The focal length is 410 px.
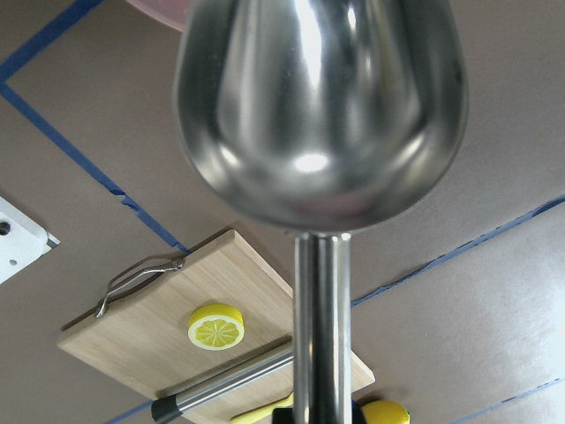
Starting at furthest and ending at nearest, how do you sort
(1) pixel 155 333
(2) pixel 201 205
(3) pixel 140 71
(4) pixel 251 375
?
(4) pixel 251 375, (1) pixel 155 333, (2) pixel 201 205, (3) pixel 140 71

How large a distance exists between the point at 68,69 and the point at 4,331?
1.023 feet

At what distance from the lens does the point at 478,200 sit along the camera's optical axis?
422mm

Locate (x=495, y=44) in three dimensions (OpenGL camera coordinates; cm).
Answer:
(17.0, 13.4, -32.7)

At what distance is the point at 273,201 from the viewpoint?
98 millimetres

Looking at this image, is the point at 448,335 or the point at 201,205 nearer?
the point at 201,205

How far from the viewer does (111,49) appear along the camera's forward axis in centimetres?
29.3

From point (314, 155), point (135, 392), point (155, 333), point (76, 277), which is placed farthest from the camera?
point (135, 392)

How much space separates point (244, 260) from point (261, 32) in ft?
1.091

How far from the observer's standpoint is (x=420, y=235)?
439 mm

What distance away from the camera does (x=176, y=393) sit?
507mm

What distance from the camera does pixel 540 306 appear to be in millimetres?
543

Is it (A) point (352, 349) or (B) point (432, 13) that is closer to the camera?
(B) point (432, 13)

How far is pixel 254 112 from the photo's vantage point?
3.51 inches

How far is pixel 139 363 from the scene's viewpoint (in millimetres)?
476

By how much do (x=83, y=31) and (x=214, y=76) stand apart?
24.6 centimetres

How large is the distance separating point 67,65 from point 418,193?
288 mm

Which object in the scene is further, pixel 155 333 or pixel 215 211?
pixel 155 333

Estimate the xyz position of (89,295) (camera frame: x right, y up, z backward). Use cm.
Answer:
(-20.3, -8.9, -42.7)

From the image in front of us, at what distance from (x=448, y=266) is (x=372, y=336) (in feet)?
0.456

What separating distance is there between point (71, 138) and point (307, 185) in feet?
0.977

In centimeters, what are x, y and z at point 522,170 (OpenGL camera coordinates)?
(23.8, 4.0, -40.6)

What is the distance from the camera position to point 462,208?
1.395 feet
